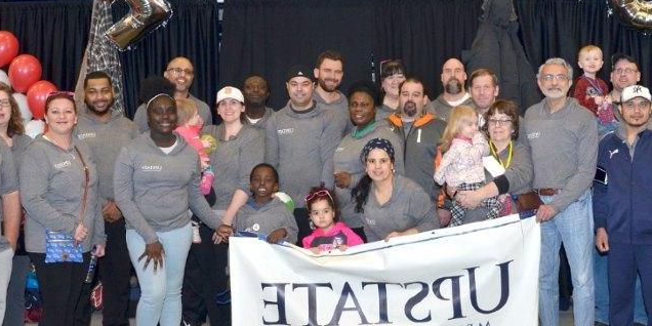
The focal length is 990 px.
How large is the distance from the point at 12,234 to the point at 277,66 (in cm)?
328

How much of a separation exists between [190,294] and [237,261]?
1.46 metres

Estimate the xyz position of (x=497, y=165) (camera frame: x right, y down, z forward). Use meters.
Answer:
(0.97, 0.01, 5.55)

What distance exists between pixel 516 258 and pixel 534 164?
0.59 metres

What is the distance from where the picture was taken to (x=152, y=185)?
5491 mm

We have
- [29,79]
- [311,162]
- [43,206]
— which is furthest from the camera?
[29,79]

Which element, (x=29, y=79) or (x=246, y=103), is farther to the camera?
(x=29, y=79)

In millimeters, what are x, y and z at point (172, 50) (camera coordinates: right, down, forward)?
(-1271, -932, 8314)

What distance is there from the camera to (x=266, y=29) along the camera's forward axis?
8.15 meters

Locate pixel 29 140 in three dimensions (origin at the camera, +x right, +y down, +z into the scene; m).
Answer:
(-1.72, -0.13, 5.84)

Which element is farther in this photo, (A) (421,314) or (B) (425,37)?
(B) (425,37)

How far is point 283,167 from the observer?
6418 millimetres

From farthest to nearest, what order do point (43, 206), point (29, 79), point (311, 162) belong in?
1. point (29, 79)
2. point (311, 162)
3. point (43, 206)

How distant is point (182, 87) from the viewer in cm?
697

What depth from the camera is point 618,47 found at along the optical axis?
8057 millimetres

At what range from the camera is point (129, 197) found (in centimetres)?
547

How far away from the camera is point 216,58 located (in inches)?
328

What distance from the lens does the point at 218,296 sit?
21.0 ft

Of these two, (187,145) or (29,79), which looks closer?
(187,145)

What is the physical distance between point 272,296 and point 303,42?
3.14 metres

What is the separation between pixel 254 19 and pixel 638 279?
3.65 metres

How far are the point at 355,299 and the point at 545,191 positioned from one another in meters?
1.25

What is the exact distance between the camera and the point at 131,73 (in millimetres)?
8354
